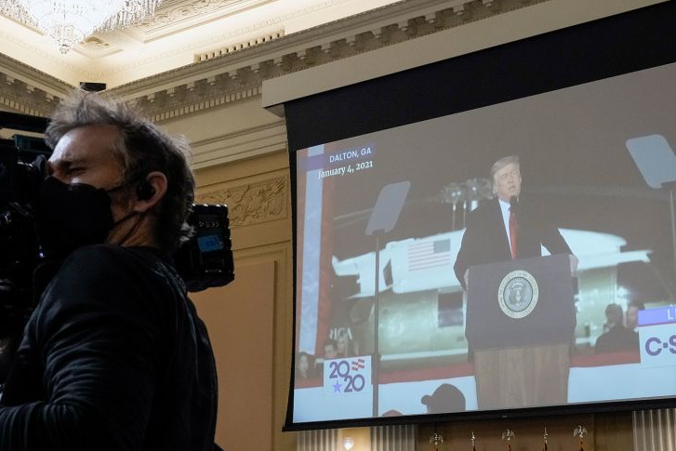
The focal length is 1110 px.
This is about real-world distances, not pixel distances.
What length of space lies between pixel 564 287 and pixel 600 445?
144cm

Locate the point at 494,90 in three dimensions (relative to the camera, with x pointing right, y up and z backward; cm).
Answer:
(154, 133, -1103)

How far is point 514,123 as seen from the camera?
10.8 m

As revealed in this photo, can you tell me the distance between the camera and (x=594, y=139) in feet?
33.6

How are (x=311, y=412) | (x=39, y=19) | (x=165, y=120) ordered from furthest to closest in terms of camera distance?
(x=165, y=120) → (x=311, y=412) → (x=39, y=19)

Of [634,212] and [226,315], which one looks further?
[226,315]

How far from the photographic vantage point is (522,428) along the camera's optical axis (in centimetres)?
1041

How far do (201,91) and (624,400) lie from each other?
646cm

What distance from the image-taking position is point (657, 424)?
9601 millimetres

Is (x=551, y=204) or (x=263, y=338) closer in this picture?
(x=551, y=204)

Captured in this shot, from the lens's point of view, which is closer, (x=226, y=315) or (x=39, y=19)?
(x=39, y=19)

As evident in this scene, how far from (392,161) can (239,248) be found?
2497 mm

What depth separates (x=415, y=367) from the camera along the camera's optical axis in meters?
10.7

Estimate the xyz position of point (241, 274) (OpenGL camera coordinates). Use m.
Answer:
(-1.13, -0.58, -12.96)

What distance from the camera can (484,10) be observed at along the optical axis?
454 inches

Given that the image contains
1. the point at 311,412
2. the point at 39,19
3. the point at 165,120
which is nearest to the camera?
the point at 39,19

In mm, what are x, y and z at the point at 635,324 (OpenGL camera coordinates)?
(2532, -848, -9573)

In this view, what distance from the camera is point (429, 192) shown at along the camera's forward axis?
36.3 ft

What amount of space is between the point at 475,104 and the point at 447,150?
1.74ft

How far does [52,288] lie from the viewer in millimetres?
1293

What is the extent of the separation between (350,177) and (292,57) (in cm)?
185

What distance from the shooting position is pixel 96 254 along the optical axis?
51.4 inches

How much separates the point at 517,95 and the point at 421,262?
187cm
